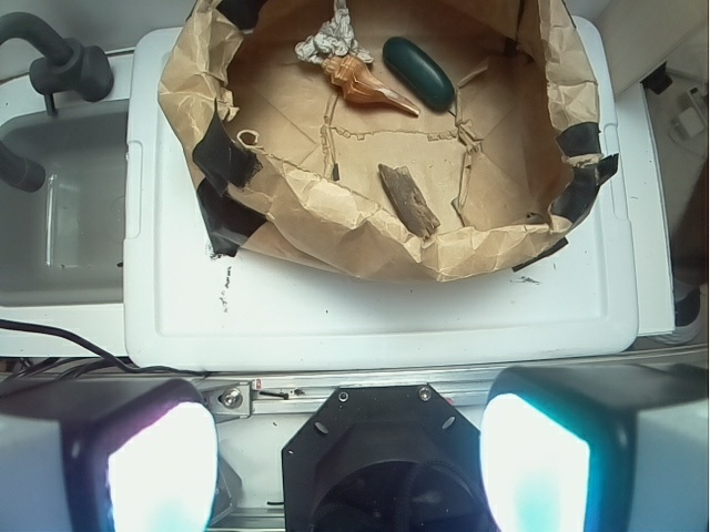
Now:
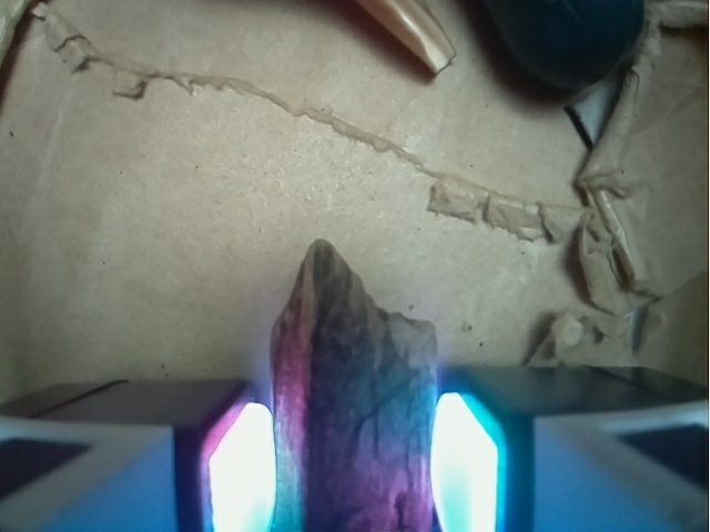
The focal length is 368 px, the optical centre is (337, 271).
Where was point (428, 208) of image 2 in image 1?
[427, 140]
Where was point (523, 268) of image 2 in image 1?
[451, 145]
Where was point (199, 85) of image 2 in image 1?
[374, 133]
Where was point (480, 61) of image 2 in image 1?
[427, 108]
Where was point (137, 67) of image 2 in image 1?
[359, 133]
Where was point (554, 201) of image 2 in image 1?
[452, 130]
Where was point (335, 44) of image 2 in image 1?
[397, 116]
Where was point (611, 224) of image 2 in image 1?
[465, 129]
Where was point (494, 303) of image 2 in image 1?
[447, 153]
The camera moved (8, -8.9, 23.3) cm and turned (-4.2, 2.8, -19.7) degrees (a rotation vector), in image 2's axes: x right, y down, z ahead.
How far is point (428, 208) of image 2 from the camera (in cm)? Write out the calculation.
Match in image 1: (427, 140)
Lens distortion: small
Without the rotation = (427, 140) rotated by (4.2, -2.8, 19.7) degrees = (454, 147)
Parallax in y = 147 - 208 = -61 px
Pixels from centre = 147 - 271 = -124 px
Depth = (focal length · move down - pixels from centre · move ahead) / parallax = (368 · (-8.9) - (-124) · 23.3) / (-61) = (-3275.2 - (-2889.2)) / (-61) = -386 / (-61) = 6.3 cm
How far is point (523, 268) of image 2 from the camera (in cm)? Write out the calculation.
Match in image 1: (451, 145)
Lens distortion: small
Without the rotation = (451, 145) rotated by (4.2, -2.8, 19.7) degrees = (475, 161)
Parallax in y = 161 - 268 = -107 px
Pixels from centre = 161 - 271 = -110 px
Depth = (focal length · move down - pixels from centre · move ahead) / parallax = (368 · (-8.9) - (-110) · 23.3) / (-107) = (-3275.2 - (-2563)) / (-107) = -712.2 / (-107) = 6.7 cm
